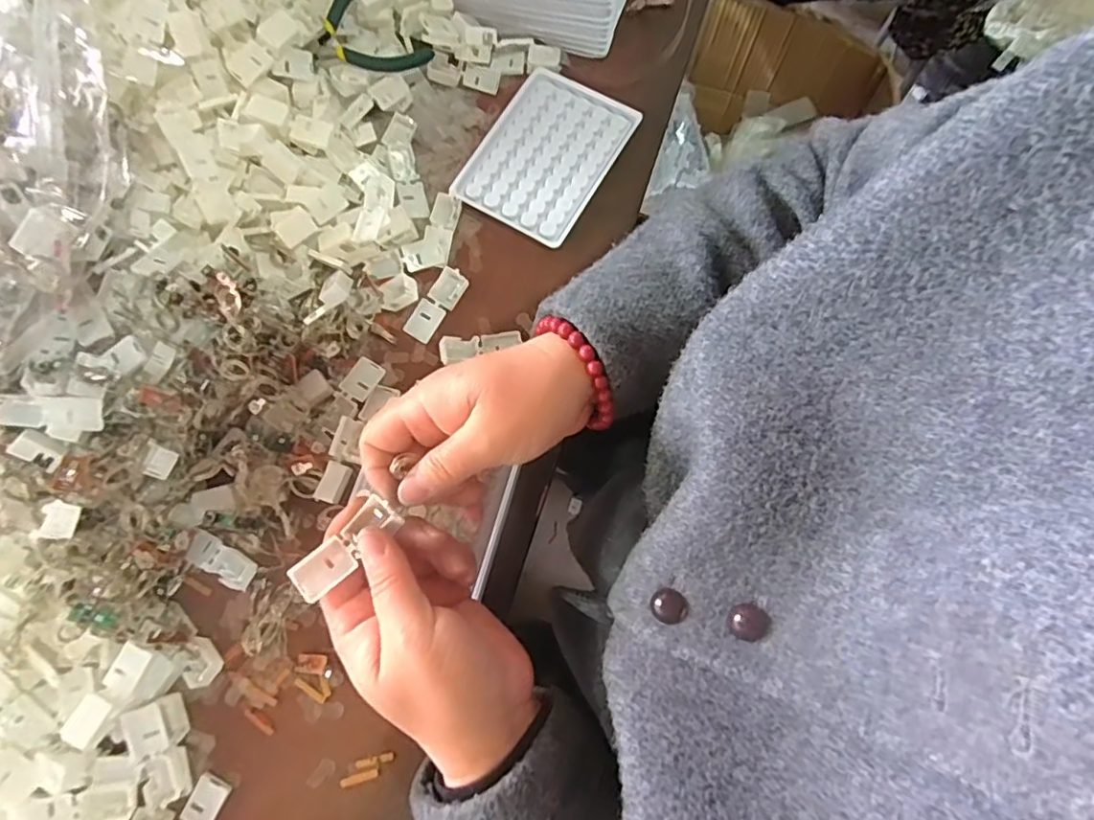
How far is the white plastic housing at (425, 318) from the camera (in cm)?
40.8
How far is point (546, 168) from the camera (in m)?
0.438
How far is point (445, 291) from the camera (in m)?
0.408
